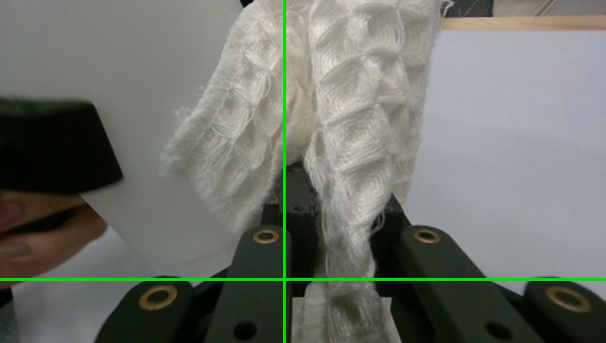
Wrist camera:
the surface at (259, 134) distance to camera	3.7 in.
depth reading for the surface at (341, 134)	3.1 in.
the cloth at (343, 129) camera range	3.1 in.
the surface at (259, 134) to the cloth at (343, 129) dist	1.2 in.
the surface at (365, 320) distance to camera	3.1 in.
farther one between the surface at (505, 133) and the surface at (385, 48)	The surface at (505, 133).
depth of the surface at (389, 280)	3.2 in.
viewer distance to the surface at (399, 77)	3.0 in.
